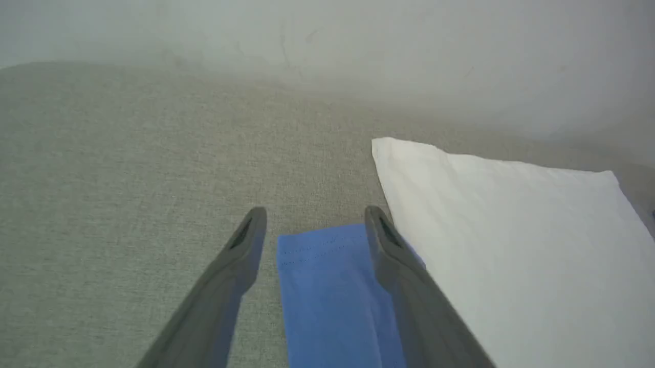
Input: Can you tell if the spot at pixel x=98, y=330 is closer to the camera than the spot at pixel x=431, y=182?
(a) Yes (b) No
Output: a
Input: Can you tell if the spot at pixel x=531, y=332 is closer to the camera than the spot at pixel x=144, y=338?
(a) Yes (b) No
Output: b
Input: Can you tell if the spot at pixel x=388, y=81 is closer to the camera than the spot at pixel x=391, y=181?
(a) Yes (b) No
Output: b
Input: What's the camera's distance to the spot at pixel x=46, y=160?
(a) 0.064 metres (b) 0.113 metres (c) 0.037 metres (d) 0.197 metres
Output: d
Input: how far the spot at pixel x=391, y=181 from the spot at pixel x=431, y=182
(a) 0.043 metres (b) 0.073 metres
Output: a
